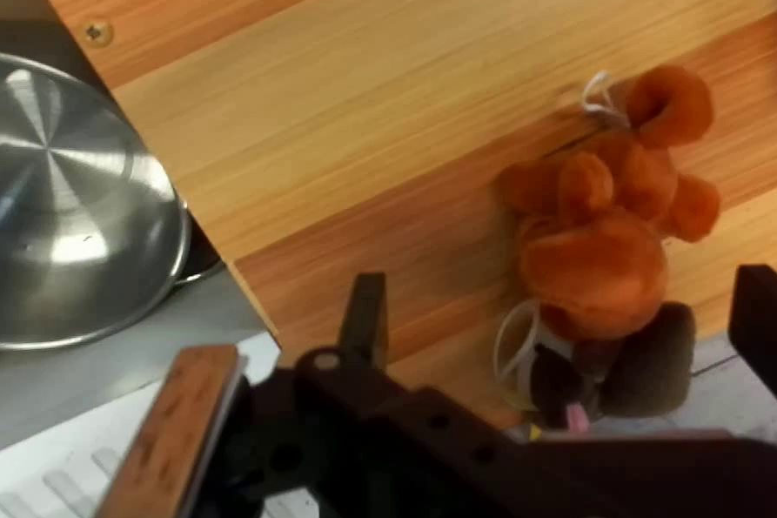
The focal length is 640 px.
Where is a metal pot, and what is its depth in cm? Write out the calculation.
Position in the image: (46, 228)
Edge pixels: (46, 23), (46, 346)
Apparent span = 346 − 23 = 323 px
Actual span ≈ 12.2 cm
Distance from the camera = focal length × actual span / apparent span = 640 × 12.2 / 323 = 24.2 cm
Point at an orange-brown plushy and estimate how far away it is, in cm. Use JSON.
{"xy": [603, 198], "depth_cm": 17.6}
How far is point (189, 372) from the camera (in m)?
0.109
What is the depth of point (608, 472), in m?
0.088
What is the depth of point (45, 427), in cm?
21.7
